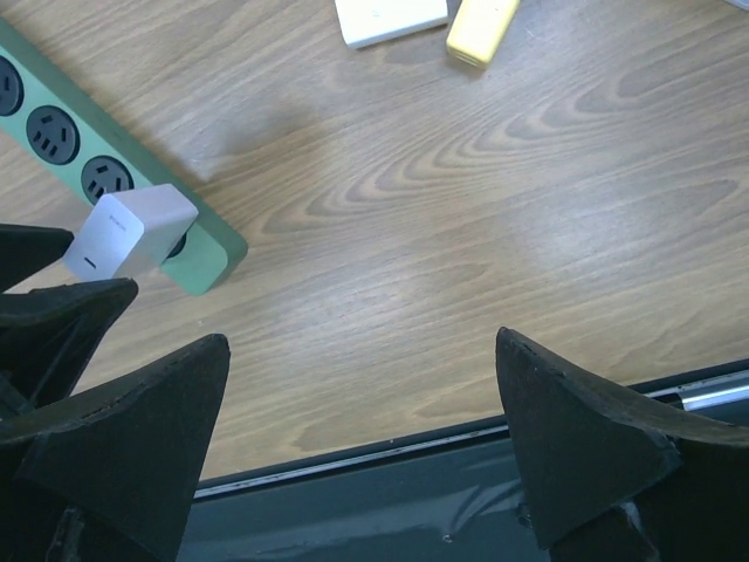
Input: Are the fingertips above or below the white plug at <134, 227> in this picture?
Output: Below.
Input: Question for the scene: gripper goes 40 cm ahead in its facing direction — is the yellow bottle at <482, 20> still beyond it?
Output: Nope.
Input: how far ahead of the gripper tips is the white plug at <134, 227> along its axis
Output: 3.8 in.
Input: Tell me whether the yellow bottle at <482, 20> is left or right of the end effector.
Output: Right.
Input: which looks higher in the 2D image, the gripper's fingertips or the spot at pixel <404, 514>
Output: The gripper's fingertips.
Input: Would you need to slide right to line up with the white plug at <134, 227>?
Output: Nope.
